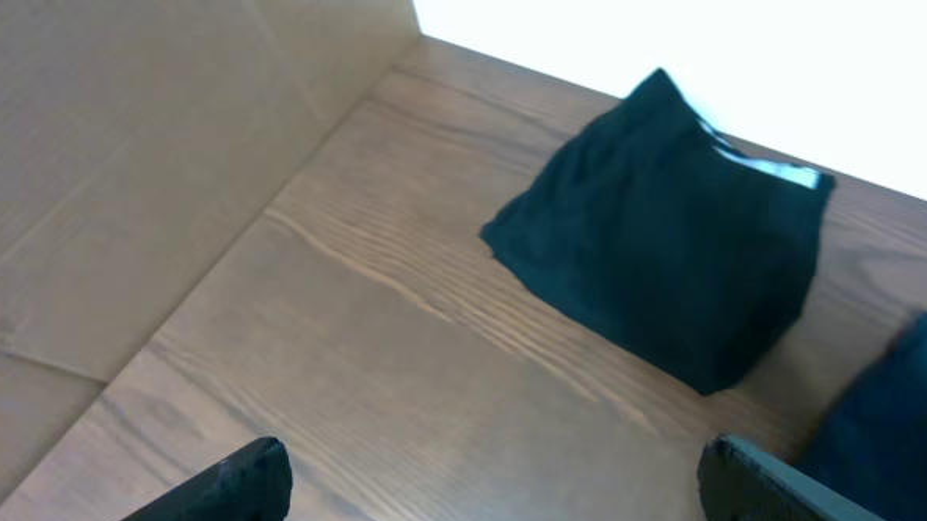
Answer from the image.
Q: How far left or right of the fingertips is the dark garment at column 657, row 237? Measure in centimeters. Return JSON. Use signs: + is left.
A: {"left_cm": -16.0}
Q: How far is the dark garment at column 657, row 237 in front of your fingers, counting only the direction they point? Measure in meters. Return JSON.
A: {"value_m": 0.402}
